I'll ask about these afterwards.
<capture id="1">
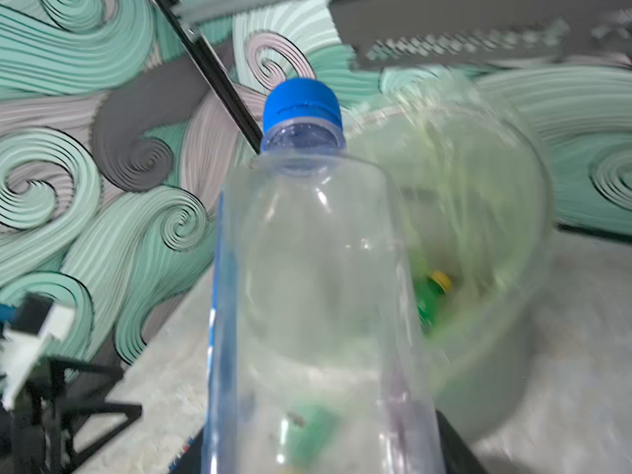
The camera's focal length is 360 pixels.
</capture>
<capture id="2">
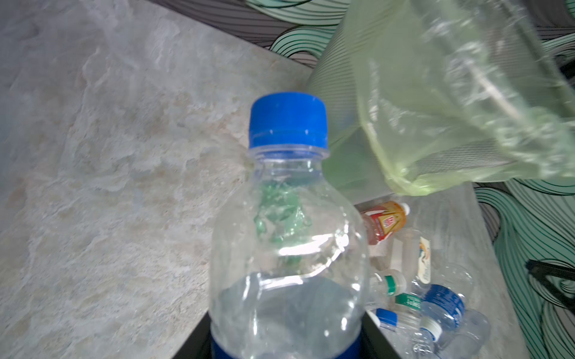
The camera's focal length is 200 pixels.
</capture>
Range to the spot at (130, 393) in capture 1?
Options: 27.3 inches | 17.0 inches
27.3 inches
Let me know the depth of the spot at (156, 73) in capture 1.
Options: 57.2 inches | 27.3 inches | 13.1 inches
27.3 inches
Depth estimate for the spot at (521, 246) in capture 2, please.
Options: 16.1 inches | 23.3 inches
23.3 inches
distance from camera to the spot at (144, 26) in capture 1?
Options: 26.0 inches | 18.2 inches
26.0 inches
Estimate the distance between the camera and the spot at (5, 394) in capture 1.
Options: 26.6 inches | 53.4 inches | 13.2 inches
13.2 inches
